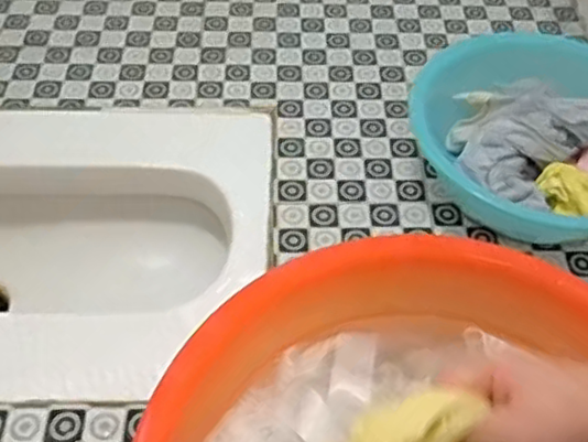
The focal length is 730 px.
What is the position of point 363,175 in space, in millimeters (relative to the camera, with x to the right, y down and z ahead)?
(89, -58, 928)

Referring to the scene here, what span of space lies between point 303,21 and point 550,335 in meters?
0.631

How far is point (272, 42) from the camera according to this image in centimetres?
107.4

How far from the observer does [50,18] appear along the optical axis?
1094 mm

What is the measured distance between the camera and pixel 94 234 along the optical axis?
3.252ft

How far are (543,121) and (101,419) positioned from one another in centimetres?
58.6

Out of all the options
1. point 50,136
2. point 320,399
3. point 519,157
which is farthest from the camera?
point 50,136

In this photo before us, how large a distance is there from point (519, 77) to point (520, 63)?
1.8cm

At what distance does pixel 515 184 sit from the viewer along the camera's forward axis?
31.86 inches

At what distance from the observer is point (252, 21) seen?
1.102 m

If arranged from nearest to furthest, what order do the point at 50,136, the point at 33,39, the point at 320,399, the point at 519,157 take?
1. the point at 320,399
2. the point at 519,157
3. the point at 50,136
4. the point at 33,39

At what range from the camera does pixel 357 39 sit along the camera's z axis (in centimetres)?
108.4

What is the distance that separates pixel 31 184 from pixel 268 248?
337 millimetres

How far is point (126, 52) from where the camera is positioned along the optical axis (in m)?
1.056

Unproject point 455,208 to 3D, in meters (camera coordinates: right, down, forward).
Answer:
(0.197, -0.015, 0.886)

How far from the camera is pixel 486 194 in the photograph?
2.525 feet

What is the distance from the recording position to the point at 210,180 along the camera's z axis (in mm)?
923

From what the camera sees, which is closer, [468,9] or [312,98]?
[312,98]

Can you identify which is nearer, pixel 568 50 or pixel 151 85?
pixel 568 50

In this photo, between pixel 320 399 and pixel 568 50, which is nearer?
pixel 320 399

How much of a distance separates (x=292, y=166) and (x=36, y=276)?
383 millimetres

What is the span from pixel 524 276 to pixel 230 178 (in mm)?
401

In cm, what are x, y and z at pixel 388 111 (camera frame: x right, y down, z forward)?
(12.9, -14.9, 99.2)
